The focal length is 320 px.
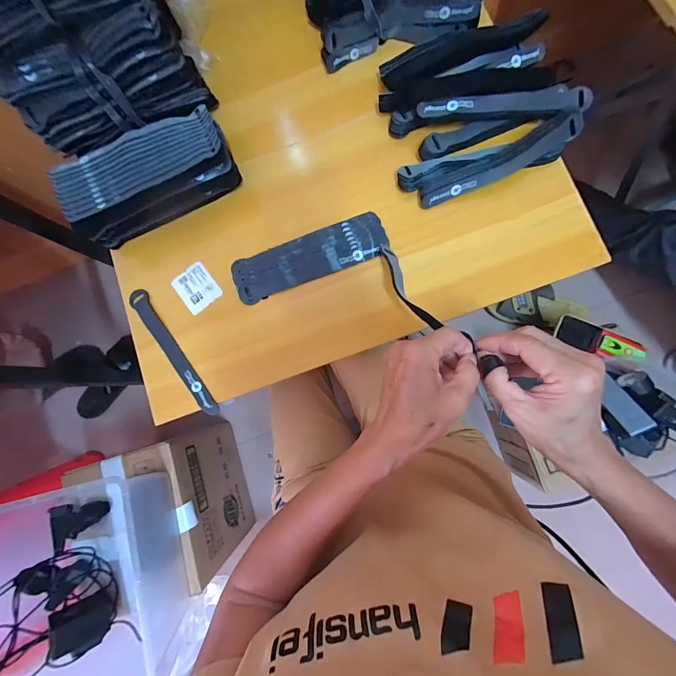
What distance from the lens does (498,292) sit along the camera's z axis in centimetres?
39.6

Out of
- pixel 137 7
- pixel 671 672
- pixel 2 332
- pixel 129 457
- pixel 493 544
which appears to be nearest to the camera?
pixel 671 672

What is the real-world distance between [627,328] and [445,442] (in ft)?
2.505

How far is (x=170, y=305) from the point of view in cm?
43.3

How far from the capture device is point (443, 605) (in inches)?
7.76

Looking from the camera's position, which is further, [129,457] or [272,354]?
[129,457]

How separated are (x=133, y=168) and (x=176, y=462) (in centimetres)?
52.1

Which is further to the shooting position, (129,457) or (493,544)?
(129,457)

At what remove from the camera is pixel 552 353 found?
22.7cm

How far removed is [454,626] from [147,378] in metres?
0.412

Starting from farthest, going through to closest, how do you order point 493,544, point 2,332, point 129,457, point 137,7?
point 2,332 → point 129,457 → point 137,7 → point 493,544

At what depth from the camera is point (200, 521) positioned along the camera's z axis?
25.28 inches

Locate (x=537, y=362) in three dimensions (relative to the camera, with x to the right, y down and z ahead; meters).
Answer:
(0.143, 0.017, 0.233)

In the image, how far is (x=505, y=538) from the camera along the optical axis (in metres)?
0.228

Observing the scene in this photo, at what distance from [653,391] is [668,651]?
1.965 ft

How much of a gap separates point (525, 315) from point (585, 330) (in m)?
0.140

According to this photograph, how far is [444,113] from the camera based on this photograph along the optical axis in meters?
0.396

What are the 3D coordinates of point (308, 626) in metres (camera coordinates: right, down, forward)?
(-0.019, 0.183, 0.206)

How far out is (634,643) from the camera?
0.167m

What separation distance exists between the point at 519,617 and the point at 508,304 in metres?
0.778

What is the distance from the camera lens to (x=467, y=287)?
1.320 ft

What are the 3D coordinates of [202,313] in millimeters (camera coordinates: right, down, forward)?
(-179, -33, 428)

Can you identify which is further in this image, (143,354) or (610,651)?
(143,354)
